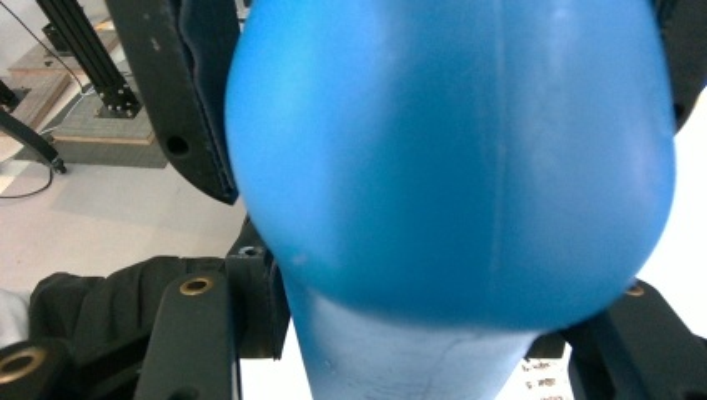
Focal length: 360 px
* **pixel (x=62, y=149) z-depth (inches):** 56.0
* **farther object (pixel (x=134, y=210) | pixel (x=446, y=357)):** pixel (x=134, y=210)
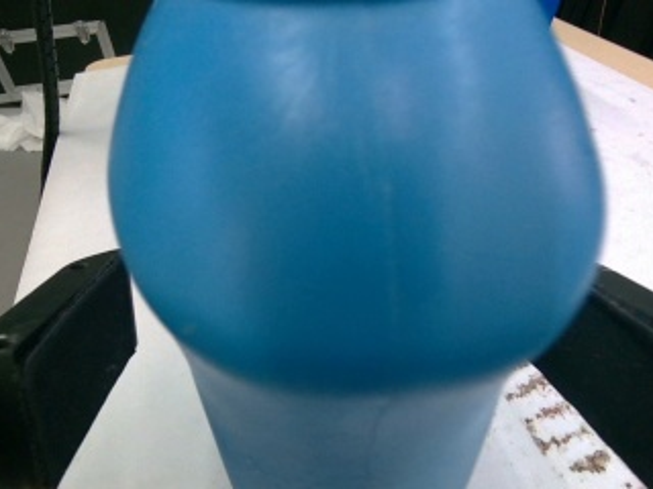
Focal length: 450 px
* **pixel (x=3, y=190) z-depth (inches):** 53.7
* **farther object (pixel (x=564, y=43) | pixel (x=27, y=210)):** pixel (x=27, y=210)
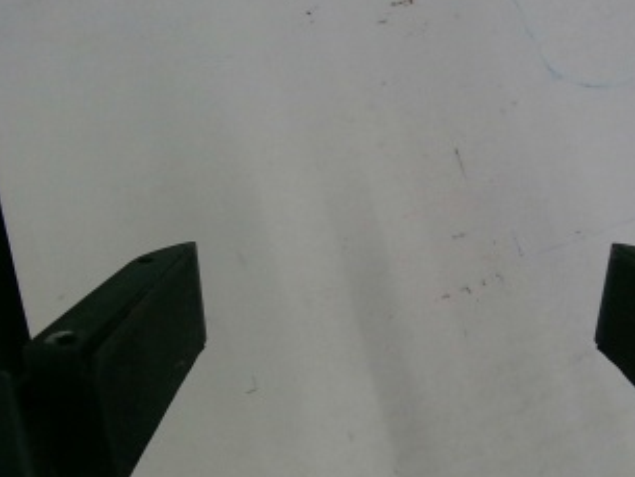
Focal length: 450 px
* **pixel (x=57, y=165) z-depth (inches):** 9.9
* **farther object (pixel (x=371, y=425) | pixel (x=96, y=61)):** pixel (x=96, y=61)
